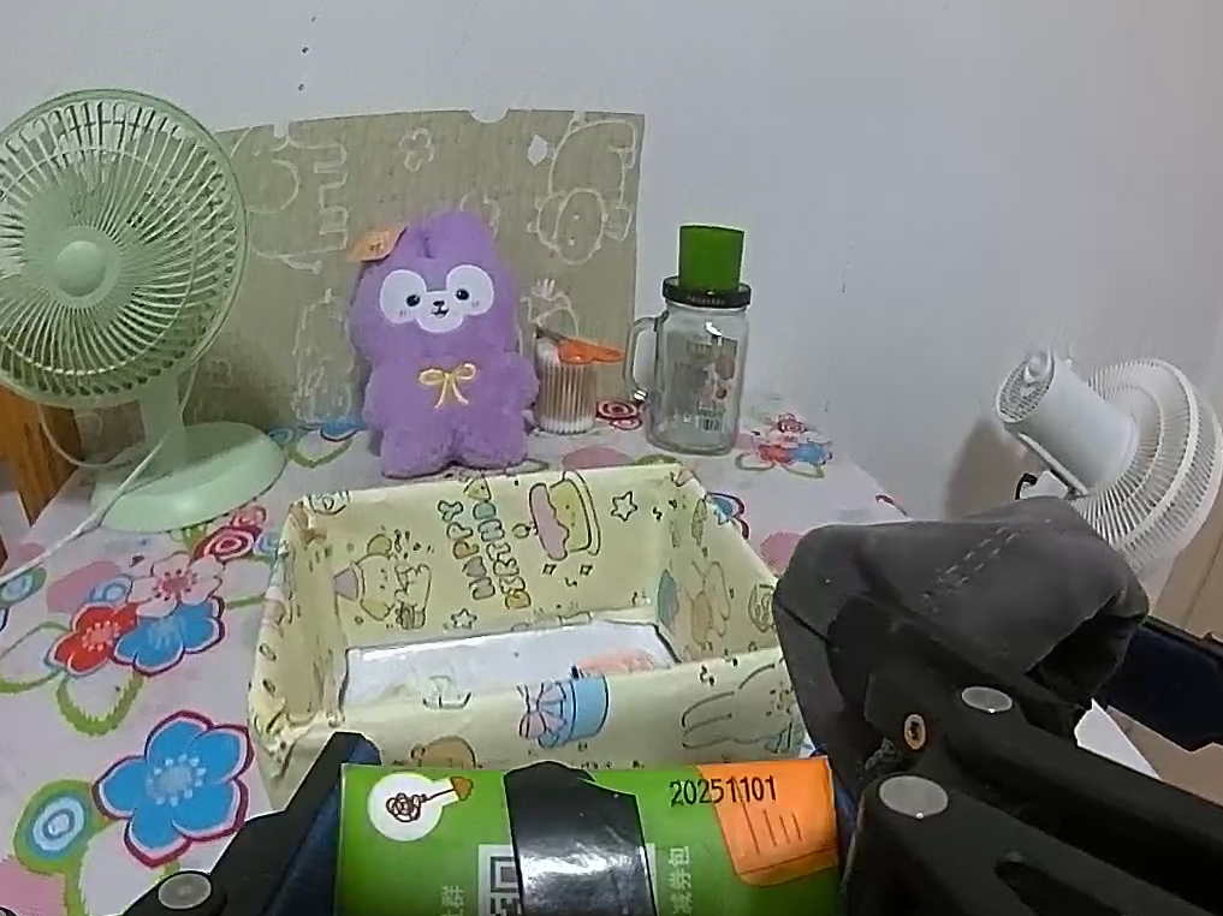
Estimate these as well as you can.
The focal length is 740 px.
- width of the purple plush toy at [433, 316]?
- Something like 12.6 cm.
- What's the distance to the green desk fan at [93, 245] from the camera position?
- 34.0 cm from the camera.
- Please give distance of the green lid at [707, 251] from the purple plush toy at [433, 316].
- Looks like 21.8 cm.
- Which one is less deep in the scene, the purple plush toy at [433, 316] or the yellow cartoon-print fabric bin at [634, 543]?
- The yellow cartoon-print fabric bin, I think.
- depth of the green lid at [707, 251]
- 53.5 cm or so.
